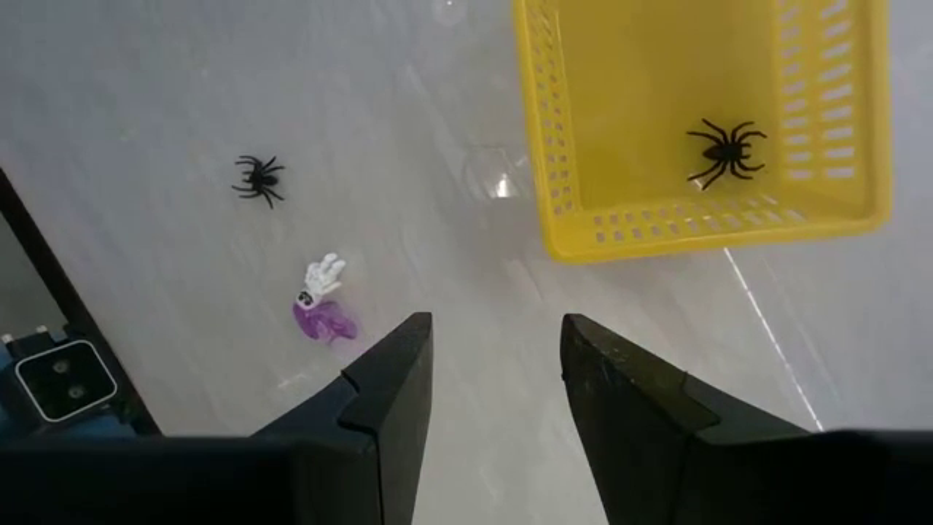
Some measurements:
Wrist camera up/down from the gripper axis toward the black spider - up
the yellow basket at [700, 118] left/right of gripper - right
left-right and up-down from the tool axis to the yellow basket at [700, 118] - 93 mm right and 41 mm up
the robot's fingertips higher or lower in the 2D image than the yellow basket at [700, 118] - lower
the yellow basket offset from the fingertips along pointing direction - 121 mm
